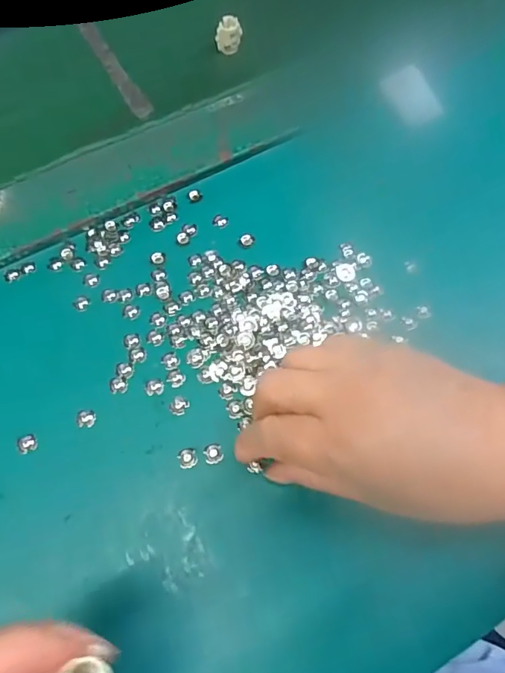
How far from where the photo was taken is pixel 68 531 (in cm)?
24.5

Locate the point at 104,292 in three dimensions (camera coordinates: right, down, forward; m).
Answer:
(-0.090, -0.027, 0.298)

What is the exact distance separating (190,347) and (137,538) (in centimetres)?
10.5

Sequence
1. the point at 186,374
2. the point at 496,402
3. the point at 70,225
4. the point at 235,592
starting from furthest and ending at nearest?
1. the point at 70,225
2. the point at 186,374
3. the point at 235,592
4. the point at 496,402

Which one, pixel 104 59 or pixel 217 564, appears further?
pixel 104 59

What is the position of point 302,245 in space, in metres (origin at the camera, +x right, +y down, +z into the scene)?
(0.032, -0.059, 0.316)

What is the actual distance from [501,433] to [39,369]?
0.238 m

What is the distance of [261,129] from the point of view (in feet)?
1.112

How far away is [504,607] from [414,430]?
0.367 feet

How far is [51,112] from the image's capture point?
50.2 centimetres

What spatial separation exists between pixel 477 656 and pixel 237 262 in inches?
14.85

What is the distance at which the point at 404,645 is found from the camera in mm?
237

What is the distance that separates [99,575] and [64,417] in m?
0.083

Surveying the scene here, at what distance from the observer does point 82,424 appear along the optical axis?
0.267 metres

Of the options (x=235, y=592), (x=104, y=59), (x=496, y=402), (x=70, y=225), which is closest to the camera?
(x=496, y=402)

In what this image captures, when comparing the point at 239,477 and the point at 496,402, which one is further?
the point at 239,477

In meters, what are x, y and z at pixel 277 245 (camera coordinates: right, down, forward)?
(0.016, -0.059, 0.314)

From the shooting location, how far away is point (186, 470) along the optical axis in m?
0.258

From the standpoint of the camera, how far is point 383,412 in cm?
19.4

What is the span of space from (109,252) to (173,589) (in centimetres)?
19.8

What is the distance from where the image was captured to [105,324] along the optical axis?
0.953 ft

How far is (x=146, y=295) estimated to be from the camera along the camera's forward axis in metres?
0.297
